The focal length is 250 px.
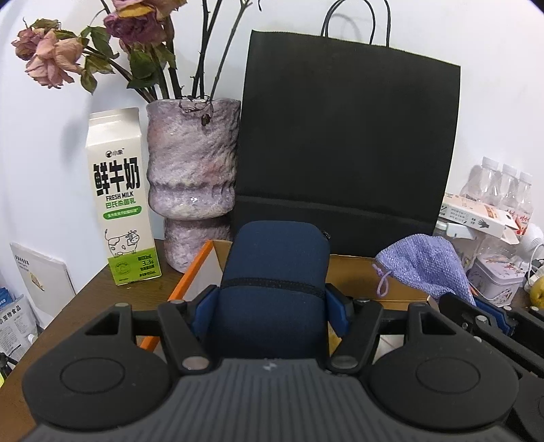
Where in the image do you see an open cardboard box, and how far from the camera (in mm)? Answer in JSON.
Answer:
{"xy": [353, 272], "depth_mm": 308}

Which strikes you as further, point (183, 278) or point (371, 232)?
point (371, 232)

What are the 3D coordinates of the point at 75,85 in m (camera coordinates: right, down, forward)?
(-0.420, -0.304, 0.360)

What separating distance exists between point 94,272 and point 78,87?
1.549 ft

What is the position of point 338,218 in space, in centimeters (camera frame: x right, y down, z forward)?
(8.1, -1.0, 29.5)

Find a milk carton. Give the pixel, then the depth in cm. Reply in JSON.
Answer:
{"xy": [117, 201], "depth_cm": 27.3}

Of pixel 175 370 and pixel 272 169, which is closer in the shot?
pixel 175 370

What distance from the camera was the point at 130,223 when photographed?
0.29m

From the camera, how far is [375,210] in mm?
284

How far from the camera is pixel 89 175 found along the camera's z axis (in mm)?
243

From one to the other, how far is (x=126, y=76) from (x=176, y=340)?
0.31 meters

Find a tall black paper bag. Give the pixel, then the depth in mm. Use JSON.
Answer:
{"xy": [346, 143], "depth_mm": 262}

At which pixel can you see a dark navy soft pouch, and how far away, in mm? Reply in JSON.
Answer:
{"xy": [277, 258], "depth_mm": 153}

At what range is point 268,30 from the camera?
0.30 metres

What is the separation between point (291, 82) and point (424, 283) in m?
0.24

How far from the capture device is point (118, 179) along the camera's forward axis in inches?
10.41

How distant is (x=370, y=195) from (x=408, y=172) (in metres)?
0.06

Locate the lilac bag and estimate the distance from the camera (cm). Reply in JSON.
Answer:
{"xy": [424, 261], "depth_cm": 17.3}

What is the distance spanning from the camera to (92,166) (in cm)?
24.1

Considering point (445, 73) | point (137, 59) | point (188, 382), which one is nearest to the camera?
point (188, 382)

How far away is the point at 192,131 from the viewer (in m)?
0.26

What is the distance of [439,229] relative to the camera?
0.28 m
